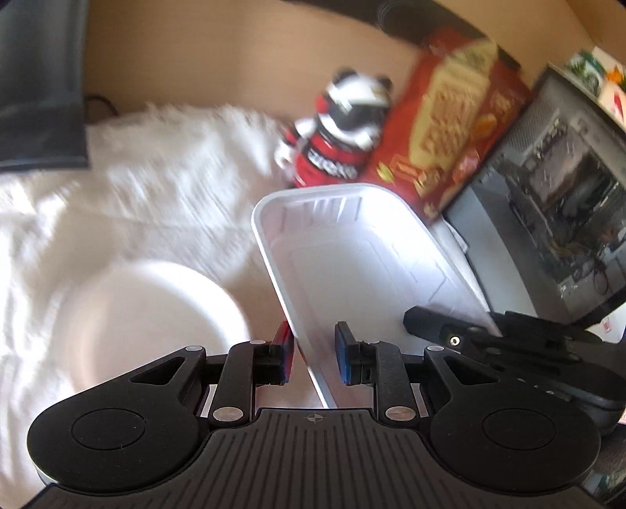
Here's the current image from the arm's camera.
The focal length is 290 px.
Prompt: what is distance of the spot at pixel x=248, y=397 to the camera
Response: about 7 cm

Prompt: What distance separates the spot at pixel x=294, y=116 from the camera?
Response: about 43 cm

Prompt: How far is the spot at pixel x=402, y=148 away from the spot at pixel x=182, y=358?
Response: about 35 cm

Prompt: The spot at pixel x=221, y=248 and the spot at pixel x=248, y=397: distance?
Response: about 34 cm

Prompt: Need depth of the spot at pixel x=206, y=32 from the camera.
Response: about 29 cm

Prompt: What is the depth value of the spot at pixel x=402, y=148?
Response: about 35 cm

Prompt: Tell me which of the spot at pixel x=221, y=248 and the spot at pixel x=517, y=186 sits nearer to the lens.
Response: the spot at pixel x=221, y=248

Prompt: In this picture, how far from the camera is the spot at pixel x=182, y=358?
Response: about 8 cm

